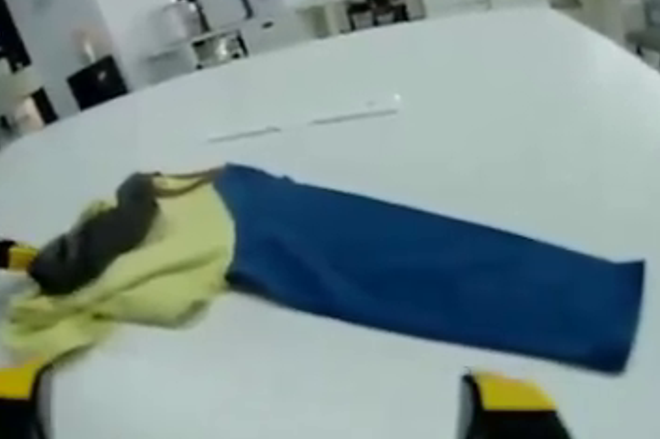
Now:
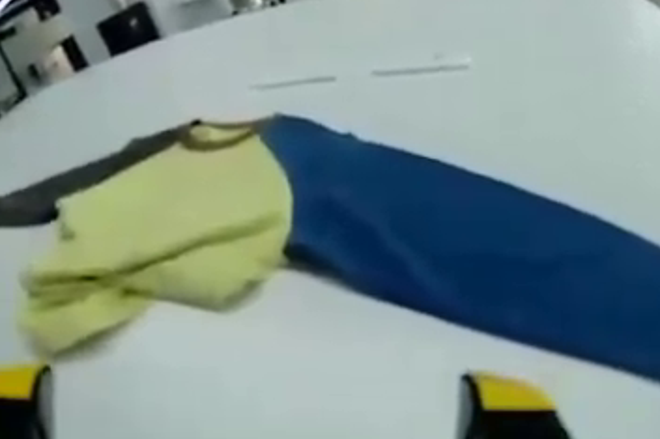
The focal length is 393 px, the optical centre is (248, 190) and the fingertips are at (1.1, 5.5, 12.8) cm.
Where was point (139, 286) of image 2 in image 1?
[105, 311]
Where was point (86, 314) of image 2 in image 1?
[62, 336]
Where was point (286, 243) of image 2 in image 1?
[228, 271]
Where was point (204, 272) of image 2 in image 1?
[159, 297]
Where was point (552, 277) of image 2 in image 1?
[468, 284]
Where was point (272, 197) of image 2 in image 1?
[218, 234]
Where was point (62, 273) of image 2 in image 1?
[39, 302]
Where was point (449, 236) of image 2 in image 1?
[369, 257]
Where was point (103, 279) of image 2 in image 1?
[76, 306]
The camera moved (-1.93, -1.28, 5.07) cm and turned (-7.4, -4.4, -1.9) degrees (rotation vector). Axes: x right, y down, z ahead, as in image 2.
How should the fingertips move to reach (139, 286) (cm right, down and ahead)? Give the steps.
Match in image 1: (105, 311)
Lens distortion: too large to triangulate
Estimated depth ~ 28.7 cm
Right of the camera ~ -8.4 cm
Down from the camera ~ 7.4 cm
Offset = (right, down, depth) - fingertips = (-8.4, 7.4, 28.7) - (1.1, 5.5, 12.8) = (-9.5, 1.9, 15.9) cm
Would the fingertips close on that exact spot? no
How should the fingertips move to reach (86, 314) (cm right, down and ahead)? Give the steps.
Match in image 1: (62, 336)
Lens distortion: too large to triangulate
Estimated depth ~ 28.2 cm
Right of the camera ~ -12.9 cm
Down from the camera ~ 9.9 cm
Offset = (right, down, depth) - fingertips = (-12.9, 9.9, 28.2) - (1.1, 5.5, 12.8) = (-14.0, 4.4, 15.4) cm
Would the fingertips close on that exact spot? no
